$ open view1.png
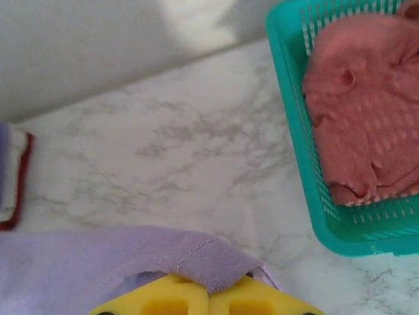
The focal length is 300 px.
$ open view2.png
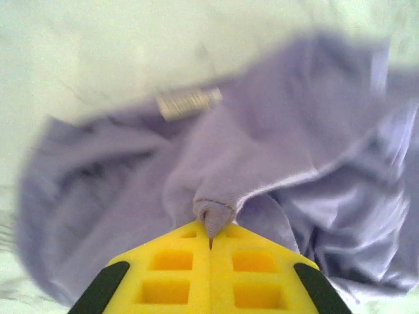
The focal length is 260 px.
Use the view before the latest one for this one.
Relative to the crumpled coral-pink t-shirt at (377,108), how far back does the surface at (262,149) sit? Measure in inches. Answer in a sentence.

The range offset of the surface at (262,149) beyond the crumpled coral-pink t-shirt at (377,108) is 2.7 inches.

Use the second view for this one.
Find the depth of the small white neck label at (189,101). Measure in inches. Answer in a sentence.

The estimated depth of the small white neck label at (189,101) from the camera is 8.7 inches.

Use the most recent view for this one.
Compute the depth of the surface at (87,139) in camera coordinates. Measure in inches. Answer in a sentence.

Looking through the camera, the surface at (87,139) is about 7.9 inches away.

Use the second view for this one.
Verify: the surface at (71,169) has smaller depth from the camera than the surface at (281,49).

yes

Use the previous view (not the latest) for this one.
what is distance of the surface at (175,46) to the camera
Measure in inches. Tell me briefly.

The surface at (175,46) sits 22.5 inches from the camera.

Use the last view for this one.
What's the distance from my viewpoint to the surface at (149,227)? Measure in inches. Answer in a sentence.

The camera is separated from the surface at (149,227) by 7.2 inches.

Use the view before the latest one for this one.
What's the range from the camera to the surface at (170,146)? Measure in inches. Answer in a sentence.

By my estimate, the surface at (170,146) is 21.0 inches from the camera.

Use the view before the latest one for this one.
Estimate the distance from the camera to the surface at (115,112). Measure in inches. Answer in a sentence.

The distance from the camera to the surface at (115,112) is 24.4 inches.

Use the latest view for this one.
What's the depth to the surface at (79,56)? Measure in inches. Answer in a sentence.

The distance from the camera to the surface at (79,56) is 8.0 inches.

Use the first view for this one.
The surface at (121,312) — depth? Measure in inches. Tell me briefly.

The scene depth at the surface at (121,312) is 2.5 inches.

